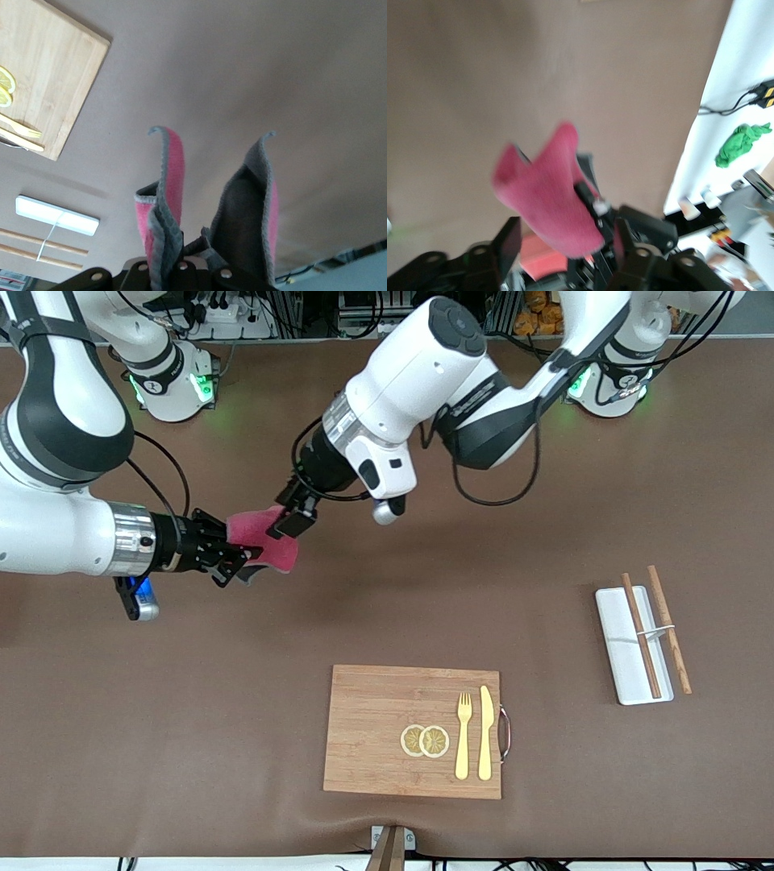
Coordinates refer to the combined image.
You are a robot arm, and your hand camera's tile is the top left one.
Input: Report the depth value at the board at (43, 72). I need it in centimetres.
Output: Looks like 43.2 cm.
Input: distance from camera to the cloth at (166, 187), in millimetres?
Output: Looks like 124 mm.
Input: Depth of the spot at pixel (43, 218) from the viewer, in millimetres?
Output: The depth is 794 mm.
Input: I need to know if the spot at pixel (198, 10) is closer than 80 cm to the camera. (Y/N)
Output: Y
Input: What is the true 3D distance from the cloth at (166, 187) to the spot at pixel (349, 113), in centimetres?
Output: It comes to 45.0 cm.
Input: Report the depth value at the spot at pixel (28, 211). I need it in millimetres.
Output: The camera is 772 mm from the spot at pixel (28, 211).
